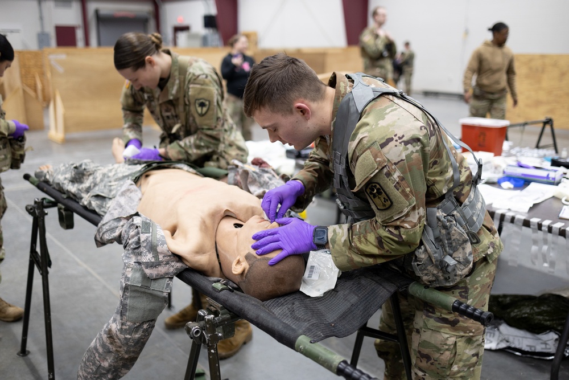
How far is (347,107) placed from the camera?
4.58ft

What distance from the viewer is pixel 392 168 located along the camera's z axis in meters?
1.26

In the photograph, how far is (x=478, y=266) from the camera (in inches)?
62.8

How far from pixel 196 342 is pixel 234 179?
120cm

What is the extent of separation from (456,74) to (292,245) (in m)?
12.8

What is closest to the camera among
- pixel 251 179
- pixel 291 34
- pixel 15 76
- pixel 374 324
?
pixel 251 179

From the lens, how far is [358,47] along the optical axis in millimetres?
10852

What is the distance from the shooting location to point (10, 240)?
4.08m

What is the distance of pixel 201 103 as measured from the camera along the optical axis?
257cm

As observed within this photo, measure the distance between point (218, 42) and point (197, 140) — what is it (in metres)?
11.5

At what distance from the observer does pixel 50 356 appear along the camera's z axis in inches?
90.9

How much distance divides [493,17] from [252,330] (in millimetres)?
11213

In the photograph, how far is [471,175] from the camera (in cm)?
157

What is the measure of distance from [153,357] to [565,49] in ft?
35.5

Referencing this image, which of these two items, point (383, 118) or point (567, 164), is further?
point (567, 164)

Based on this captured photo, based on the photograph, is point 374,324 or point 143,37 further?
point 374,324

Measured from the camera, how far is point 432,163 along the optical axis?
138 centimetres

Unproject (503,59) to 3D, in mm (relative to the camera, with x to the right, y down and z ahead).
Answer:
(2549, -1518, 5664)

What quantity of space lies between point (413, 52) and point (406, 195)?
42.3ft

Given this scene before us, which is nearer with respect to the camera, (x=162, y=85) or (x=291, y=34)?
(x=162, y=85)

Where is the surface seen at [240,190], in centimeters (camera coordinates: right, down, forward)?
(-19, 0, 214)

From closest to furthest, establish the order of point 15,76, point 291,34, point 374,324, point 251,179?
point 251,179 → point 374,324 → point 15,76 → point 291,34

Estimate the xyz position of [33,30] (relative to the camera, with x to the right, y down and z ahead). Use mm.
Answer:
(-8858, -5618, 17141)
